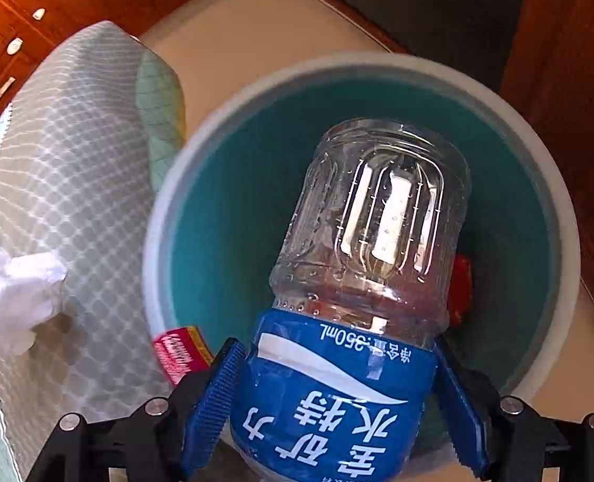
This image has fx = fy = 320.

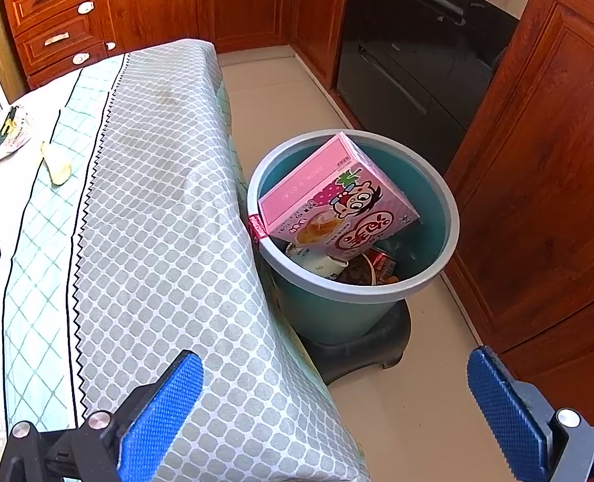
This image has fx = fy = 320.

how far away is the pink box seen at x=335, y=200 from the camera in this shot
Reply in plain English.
The pink box seen at x=335, y=200 is at a depth of 30.0 cm.
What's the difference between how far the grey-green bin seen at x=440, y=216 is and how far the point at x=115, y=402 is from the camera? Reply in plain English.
The additional distance from the camera to the grey-green bin seen at x=440, y=216, beyond the point at x=115, y=402, is 18.4 cm.
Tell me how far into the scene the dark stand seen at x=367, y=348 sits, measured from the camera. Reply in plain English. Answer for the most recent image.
Looking through the camera, the dark stand seen at x=367, y=348 is about 52.8 cm away.
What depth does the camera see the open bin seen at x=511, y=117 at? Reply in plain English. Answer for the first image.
Looking through the camera, the open bin seen at x=511, y=117 is about 13.0 cm away.
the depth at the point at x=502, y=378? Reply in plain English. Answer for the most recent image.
The estimated depth of the point at x=502, y=378 from the camera is 7.4 cm.
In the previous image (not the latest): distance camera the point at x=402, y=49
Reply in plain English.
Seen from the camera, the point at x=402, y=49 lies at a depth of 54.8 cm.
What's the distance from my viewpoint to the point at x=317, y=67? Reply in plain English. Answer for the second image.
The point at x=317, y=67 has a depth from the camera of 108.7 cm.
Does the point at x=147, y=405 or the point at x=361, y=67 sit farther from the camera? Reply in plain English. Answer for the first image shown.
Of the point at x=147, y=405 and the point at x=361, y=67, the more distant from the viewpoint is the point at x=361, y=67.
